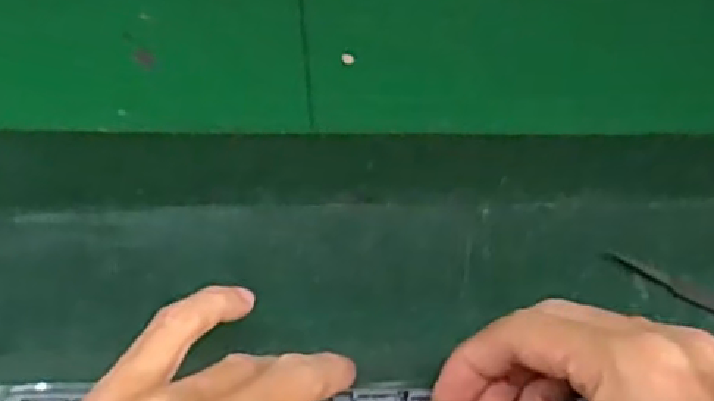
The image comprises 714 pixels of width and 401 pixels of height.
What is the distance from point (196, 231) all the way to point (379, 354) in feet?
0.317

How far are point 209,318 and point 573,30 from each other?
0.939ft

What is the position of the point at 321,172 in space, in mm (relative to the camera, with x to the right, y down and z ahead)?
(-17, -13, 399)

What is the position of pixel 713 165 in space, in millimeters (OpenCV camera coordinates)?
(177, -18, 447)

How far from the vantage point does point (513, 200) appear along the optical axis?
41.2 centimetres

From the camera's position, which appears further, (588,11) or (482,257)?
(588,11)

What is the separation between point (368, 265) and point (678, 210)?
154mm

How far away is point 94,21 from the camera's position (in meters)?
0.436

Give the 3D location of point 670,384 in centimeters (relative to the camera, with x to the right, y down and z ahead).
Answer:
(9.1, 5.4, 26.2)

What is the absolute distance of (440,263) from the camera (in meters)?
0.395

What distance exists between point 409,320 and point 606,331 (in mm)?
119

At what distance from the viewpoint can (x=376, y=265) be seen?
389 mm

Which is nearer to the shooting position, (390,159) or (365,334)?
(365,334)

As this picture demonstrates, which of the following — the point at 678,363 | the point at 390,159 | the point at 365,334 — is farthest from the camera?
the point at 390,159

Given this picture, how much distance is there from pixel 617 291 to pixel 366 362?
0.122 m

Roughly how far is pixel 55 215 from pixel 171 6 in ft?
0.454

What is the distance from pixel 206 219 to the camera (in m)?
0.383

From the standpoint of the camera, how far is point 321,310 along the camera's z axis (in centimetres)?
37.4

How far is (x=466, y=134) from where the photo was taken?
1.416 feet

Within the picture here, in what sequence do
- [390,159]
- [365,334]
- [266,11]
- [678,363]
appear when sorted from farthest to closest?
[266,11] → [390,159] → [365,334] → [678,363]

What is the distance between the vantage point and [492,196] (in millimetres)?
413

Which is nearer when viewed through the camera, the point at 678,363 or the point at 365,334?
the point at 678,363

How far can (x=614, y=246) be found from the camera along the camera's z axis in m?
0.414
